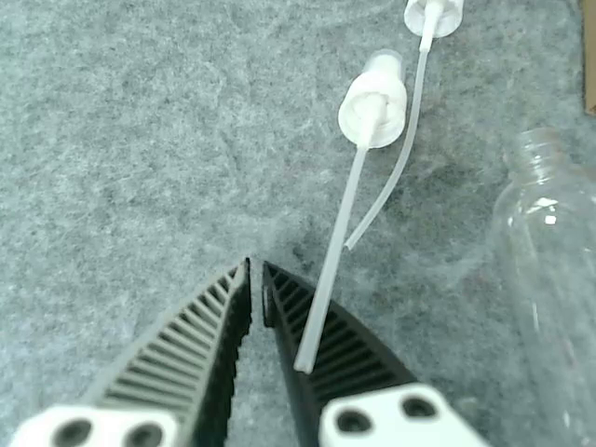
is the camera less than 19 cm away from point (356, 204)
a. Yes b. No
a
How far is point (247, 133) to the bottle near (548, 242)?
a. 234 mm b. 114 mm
b
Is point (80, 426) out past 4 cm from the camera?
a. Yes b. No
a
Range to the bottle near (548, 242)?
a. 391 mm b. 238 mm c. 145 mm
c
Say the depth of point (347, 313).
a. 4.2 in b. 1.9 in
a
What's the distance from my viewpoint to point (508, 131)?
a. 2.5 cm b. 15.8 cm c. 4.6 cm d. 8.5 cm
b
